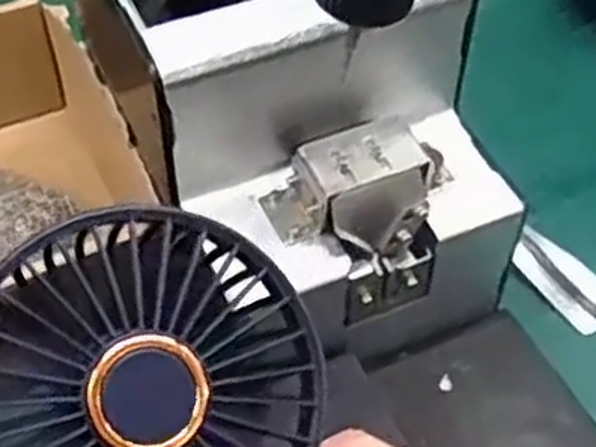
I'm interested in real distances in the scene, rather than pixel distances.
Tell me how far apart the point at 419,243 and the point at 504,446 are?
9.0cm

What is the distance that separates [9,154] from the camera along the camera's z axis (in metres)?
0.488

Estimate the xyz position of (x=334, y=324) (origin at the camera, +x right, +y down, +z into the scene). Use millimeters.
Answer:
(14, 40, 375)

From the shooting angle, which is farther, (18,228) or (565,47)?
(565,47)

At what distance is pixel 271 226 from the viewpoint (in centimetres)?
36.1

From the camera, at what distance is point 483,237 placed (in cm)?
39.5

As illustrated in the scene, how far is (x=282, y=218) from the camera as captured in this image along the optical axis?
1.195 ft

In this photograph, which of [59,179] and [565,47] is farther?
[565,47]

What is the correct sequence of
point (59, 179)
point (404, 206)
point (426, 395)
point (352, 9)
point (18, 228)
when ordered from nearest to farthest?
point (352, 9) < point (404, 206) < point (426, 395) < point (18, 228) < point (59, 179)

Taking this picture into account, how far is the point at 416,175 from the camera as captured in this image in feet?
1.171

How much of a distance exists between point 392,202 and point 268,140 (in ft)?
0.187

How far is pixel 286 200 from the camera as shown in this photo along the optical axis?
36.6 centimetres

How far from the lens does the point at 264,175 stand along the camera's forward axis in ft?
1.229

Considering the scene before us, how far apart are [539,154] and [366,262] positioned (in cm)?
19.5

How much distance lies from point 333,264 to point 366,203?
0.083ft

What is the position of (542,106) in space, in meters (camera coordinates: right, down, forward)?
(0.135, -0.065, 0.532)

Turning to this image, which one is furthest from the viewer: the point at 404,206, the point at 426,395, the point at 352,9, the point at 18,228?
the point at 18,228

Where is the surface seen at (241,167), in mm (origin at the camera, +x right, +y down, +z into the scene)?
(-22, -22, 380)

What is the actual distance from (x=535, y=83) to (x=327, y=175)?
0.235 metres

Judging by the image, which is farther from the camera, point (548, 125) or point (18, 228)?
point (548, 125)

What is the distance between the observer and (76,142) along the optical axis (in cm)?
49.3

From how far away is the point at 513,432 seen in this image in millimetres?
385

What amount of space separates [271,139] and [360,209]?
51mm
